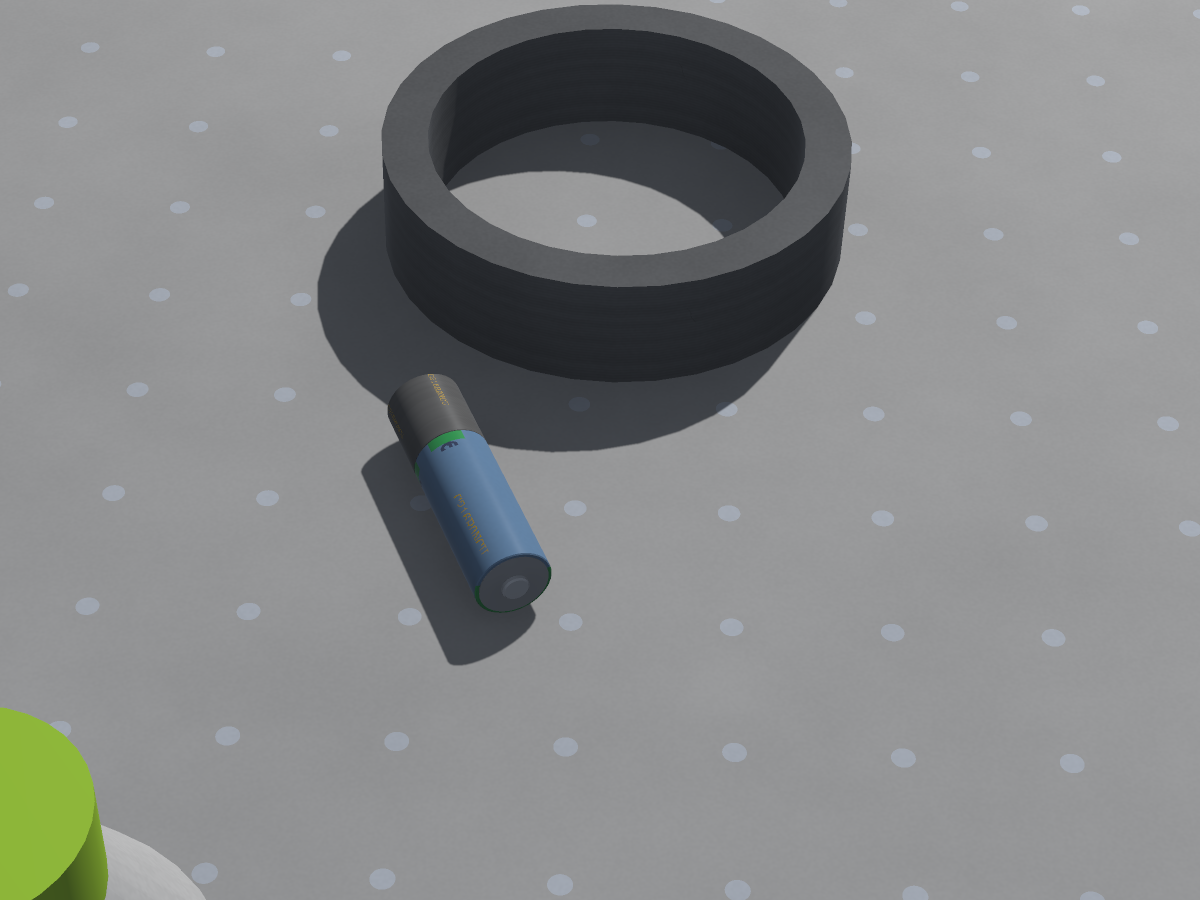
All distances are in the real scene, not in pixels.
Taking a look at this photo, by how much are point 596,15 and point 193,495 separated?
0.145 meters

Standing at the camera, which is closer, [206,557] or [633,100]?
[206,557]

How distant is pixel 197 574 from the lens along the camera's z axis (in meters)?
0.444

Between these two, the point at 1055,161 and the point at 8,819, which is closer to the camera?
the point at 8,819

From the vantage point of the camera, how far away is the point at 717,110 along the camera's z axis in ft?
1.753

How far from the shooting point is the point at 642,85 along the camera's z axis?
1.765ft

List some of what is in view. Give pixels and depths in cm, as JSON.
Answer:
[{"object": "battery", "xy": [469, 494], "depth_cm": 44.0}]

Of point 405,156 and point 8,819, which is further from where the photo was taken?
point 405,156

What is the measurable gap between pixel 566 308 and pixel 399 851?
11.9 cm

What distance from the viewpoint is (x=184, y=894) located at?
0.957ft

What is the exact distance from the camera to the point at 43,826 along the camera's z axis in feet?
0.857

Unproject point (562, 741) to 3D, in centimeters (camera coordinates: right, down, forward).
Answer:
(-0.6, 4.9, 41.8)

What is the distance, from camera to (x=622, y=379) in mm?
483

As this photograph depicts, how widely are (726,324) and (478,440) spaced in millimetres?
59

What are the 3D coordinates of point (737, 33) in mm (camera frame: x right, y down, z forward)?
(29, -88, 528)

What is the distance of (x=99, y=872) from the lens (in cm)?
26.7

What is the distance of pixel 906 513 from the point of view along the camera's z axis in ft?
1.507

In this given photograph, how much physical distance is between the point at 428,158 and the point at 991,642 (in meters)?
0.149
